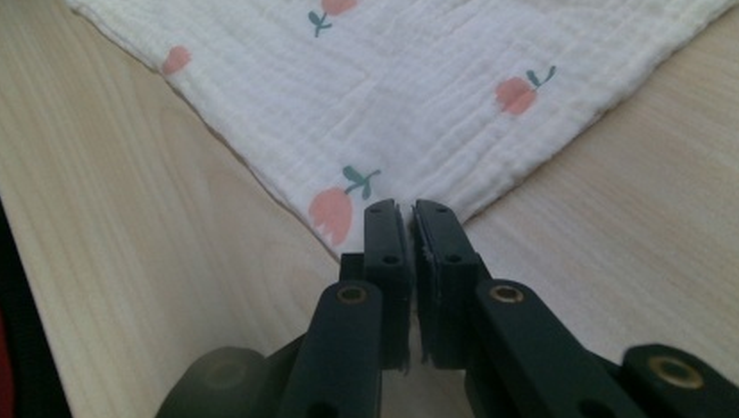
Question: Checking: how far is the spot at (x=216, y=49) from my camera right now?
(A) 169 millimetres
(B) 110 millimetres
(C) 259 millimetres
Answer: A

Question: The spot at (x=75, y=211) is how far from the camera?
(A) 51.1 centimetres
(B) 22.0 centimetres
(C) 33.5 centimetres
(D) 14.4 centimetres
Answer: D

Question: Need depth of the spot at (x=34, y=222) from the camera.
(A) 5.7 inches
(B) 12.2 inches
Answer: A

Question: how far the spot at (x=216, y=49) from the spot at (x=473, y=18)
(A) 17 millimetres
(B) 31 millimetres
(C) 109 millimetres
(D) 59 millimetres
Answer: C

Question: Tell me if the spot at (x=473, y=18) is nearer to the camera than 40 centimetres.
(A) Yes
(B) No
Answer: A

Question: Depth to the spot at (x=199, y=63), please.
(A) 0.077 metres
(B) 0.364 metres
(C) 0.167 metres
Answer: C

